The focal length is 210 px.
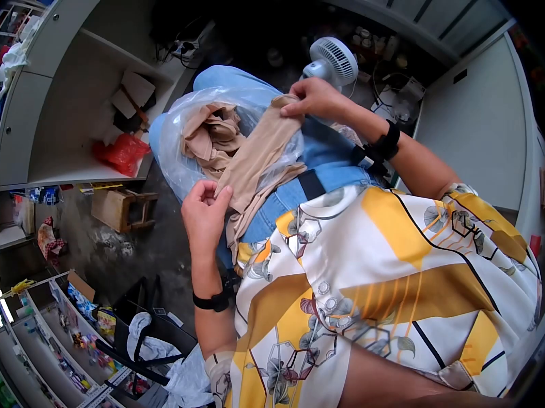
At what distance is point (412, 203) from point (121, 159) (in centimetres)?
121.2

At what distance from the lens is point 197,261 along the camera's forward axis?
30.4 centimetres

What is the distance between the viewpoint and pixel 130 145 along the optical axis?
96.7cm

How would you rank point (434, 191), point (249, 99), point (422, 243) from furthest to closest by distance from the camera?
point (249, 99), point (434, 191), point (422, 243)

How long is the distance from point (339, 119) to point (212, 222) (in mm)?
253

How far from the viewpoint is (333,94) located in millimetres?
288

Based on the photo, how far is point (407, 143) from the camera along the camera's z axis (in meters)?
0.268

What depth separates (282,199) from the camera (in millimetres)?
325

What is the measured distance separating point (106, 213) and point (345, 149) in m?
1.175

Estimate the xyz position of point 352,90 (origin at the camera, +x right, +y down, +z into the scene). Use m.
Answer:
(0.436, -0.603, 0.949)

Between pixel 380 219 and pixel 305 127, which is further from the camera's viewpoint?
pixel 305 127

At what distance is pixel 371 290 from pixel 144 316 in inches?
43.35

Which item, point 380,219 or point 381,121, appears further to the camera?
point 381,121

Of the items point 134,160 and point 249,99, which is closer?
point 249,99

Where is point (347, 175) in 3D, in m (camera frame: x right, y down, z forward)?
(0.123, -0.046, 0.324)

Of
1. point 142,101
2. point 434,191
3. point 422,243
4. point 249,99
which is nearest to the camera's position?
point 422,243

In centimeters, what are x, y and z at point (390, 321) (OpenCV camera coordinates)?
(10.1, 9.5, 13.4)

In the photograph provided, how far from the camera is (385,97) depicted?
924mm

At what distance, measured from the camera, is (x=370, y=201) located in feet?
0.733

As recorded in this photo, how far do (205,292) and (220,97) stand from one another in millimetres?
340

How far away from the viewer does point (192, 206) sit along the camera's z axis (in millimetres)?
313

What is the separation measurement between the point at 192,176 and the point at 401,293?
38.8 centimetres

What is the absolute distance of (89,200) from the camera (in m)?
1.299
